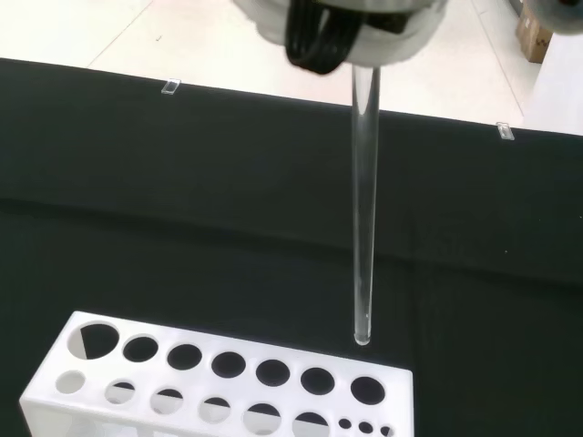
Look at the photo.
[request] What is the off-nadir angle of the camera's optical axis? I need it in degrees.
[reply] 52 degrees
